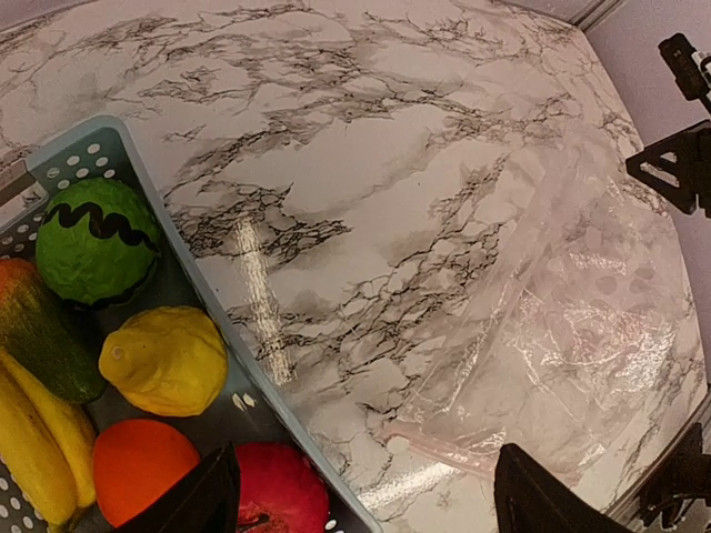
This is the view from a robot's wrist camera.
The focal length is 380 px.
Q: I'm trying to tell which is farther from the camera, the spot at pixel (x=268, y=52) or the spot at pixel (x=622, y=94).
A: The spot at pixel (x=622, y=94)
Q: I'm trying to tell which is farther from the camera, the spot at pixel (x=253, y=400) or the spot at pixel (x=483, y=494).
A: The spot at pixel (x=483, y=494)
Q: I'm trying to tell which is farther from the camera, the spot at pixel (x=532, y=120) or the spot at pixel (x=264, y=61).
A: The spot at pixel (x=532, y=120)
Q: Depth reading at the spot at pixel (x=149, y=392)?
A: Roughly 0.160 metres
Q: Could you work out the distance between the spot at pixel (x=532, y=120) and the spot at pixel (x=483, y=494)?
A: Roughly 0.405 metres
